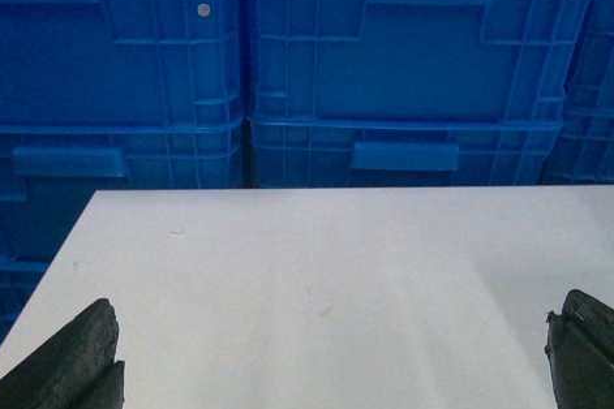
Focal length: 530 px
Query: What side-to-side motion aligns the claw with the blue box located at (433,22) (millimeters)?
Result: right by 118mm
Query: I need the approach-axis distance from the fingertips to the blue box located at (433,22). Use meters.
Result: 0.407m
